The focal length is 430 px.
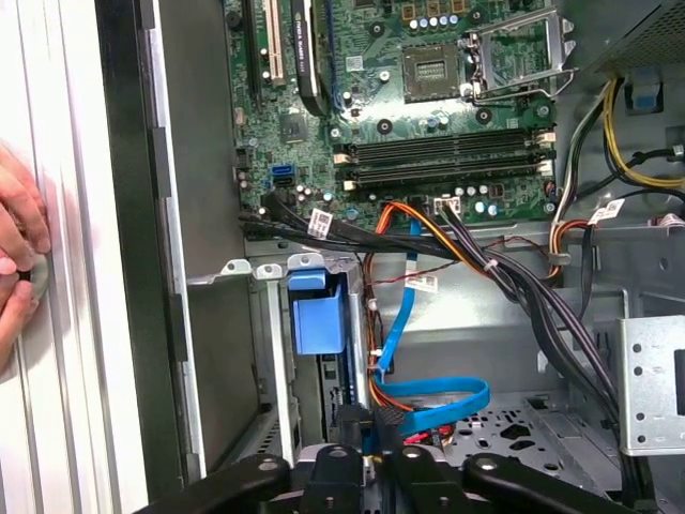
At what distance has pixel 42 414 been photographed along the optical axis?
39.9 cm

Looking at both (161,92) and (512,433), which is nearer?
(161,92)

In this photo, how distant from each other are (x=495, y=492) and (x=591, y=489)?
168mm

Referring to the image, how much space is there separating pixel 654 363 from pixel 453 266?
0.178 m

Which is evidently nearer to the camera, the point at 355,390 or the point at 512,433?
the point at 355,390

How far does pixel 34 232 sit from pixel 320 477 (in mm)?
382

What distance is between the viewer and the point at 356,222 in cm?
33.7

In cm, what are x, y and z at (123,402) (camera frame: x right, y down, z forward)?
(-20.0, 13.0, 39.0)

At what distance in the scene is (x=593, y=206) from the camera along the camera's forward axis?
1.073 feet

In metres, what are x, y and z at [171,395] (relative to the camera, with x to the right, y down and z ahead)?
(-0.077, 0.062, 0.194)

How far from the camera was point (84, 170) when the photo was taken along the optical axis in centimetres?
38.2

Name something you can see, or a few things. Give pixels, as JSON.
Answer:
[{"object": "flat blue data cable", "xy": [451, 410]}]

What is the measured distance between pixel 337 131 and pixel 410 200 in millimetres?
82

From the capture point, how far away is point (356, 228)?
26.9cm

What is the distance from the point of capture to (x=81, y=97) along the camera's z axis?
1.242 feet

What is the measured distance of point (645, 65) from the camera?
279 mm

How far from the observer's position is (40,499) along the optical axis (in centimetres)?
40.4

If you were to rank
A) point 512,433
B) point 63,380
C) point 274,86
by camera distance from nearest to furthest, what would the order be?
point 512,433 < point 274,86 < point 63,380
